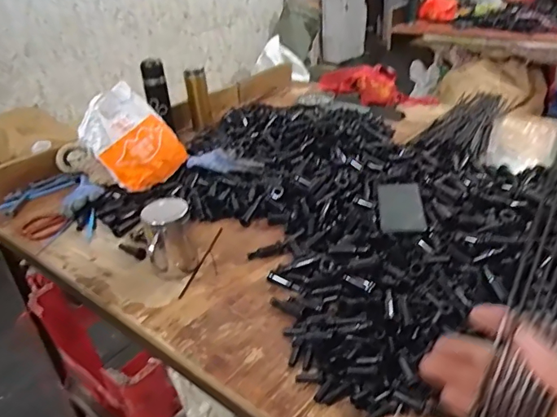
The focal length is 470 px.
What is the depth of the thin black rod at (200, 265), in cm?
87.0
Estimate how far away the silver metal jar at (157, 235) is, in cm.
82.2
